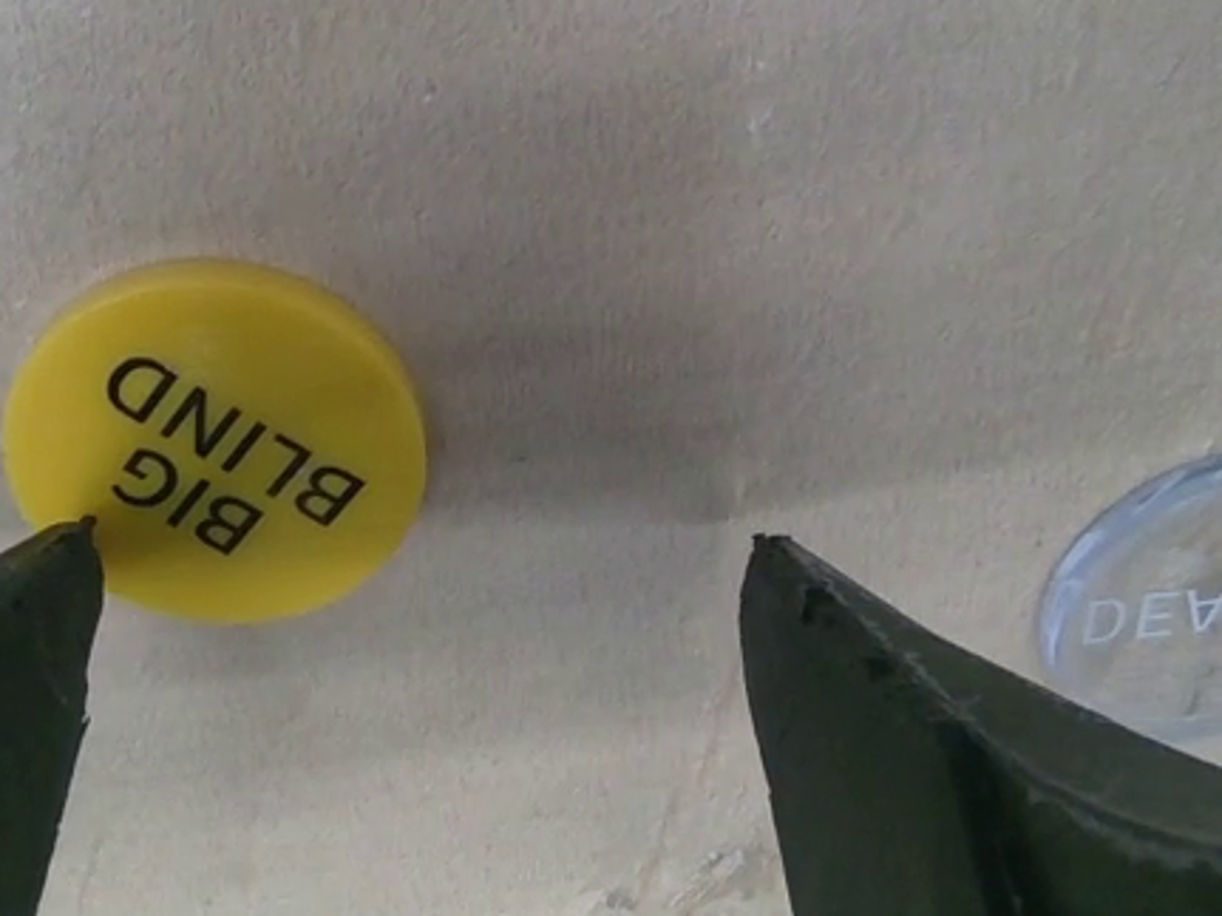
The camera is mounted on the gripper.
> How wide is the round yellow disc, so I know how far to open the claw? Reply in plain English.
Side to side, the width of the round yellow disc is about 4.9 centimeters.
